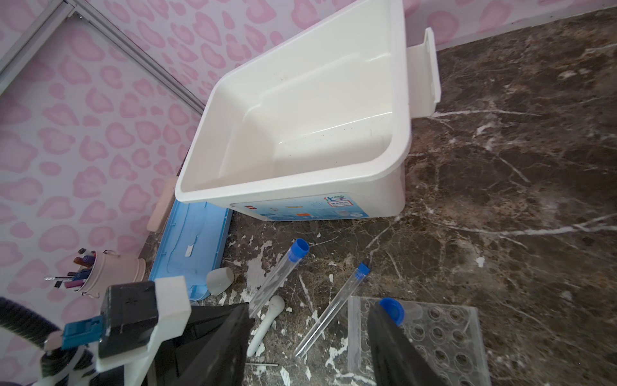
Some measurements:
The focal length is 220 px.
- What advance is still needed to bring the fingertips level with the bin at (299, 150)? Measure in meters.
- Around 0.394 m
- How far do the fingertips need to slide left or right to match up with the bin at (299, 150)? Measure in meters.
- 0.011 m left
